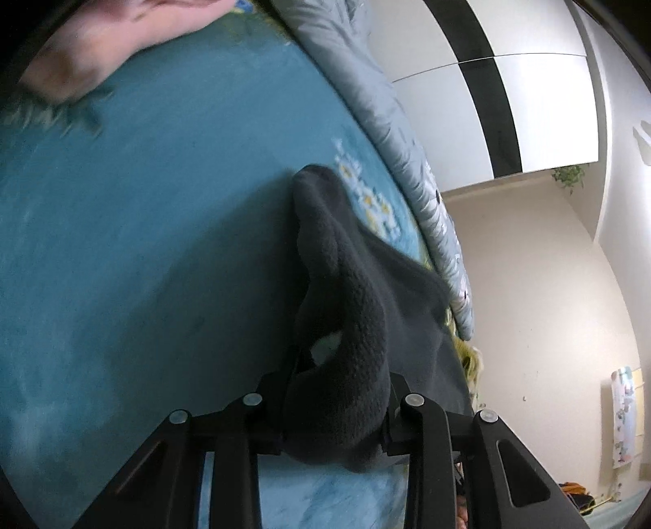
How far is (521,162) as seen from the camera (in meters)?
1.406

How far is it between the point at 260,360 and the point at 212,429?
87mm

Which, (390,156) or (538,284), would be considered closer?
(390,156)

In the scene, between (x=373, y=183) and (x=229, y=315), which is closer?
(x=229, y=315)

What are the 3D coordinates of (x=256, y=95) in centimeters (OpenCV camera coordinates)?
(-7.4, -19.3, 19.2)

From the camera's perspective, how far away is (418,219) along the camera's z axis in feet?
2.223

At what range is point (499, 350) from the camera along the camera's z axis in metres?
1.881

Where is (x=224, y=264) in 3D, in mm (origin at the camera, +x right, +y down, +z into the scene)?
(-63, -13, 142)

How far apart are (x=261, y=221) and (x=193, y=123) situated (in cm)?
9.2

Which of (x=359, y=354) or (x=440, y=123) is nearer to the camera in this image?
(x=359, y=354)

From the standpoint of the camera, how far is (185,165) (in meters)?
0.124

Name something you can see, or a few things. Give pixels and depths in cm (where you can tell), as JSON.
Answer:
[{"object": "dark grey fleece", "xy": [349, 325]}, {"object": "teal blanket", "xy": [142, 243], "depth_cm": 9.8}]

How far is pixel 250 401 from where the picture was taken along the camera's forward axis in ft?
0.240

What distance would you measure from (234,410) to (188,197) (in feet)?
0.394

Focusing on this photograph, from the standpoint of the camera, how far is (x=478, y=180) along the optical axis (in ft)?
5.529

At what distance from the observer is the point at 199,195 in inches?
5.20

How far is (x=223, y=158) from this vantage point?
0.152 metres

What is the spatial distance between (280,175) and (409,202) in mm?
524
